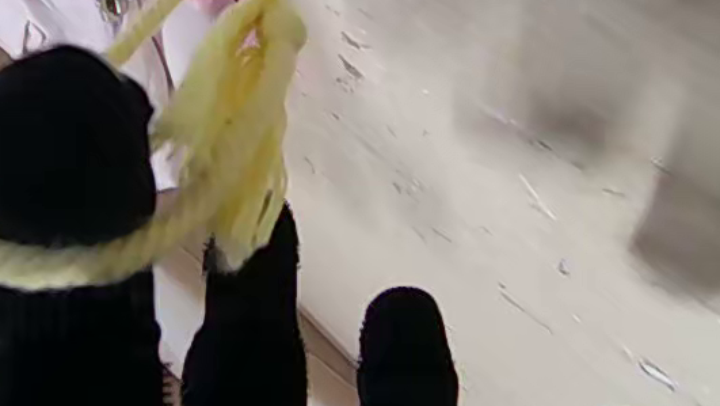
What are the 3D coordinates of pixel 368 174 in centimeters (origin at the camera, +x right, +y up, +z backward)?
(0.2, 1.1, -27.7)

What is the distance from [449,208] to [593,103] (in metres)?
0.093

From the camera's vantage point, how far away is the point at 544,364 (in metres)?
0.273

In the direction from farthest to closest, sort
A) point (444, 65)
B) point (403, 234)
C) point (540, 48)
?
point (403, 234) → point (444, 65) → point (540, 48)

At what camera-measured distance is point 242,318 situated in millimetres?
128

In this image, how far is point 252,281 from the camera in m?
0.133

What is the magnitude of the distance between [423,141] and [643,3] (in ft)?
0.335

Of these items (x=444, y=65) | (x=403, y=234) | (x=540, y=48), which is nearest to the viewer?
(x=540, y=48)

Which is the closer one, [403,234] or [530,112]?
[530,112]

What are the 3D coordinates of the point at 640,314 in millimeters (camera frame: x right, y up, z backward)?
(69, -27, -200)

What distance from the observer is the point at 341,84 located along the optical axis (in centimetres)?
23.9

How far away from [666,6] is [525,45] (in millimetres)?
37

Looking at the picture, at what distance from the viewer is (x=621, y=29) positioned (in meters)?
0.134

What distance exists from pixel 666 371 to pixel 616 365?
0.021 metres

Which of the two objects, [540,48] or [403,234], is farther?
[403,234]

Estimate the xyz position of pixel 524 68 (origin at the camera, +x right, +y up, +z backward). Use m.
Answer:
(0.035, 0.029, -0.162)

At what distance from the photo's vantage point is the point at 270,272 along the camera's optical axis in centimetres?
13.6

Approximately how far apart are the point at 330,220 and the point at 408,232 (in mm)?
76

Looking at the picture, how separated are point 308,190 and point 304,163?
0.025 meters

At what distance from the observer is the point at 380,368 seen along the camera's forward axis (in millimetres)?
135

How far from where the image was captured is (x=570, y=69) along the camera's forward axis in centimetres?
15.1

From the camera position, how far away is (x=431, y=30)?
0.177 m
